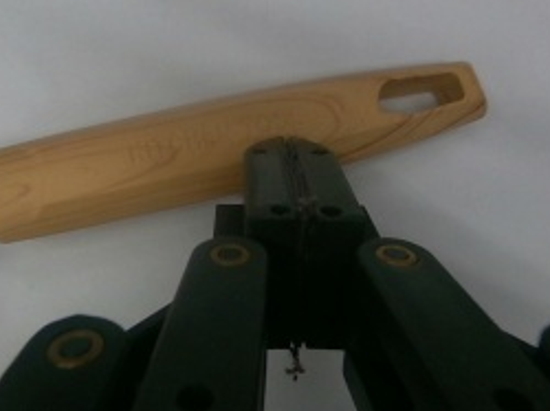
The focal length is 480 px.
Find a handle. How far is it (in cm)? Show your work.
Location: (150, 163)
Opposite edges: (214, 102), (234, 190)
Size in pixels = √((234 - 214)² + (190 - 102)²) = 90 px
Physical size ≈ 2.8 cm
Distance from the camera = focal length × physical size / size in pixels = 480 × 2.8 / 90 = 14.9 cm
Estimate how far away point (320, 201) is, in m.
0.089
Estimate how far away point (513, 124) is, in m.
0.179
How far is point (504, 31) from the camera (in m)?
0.182
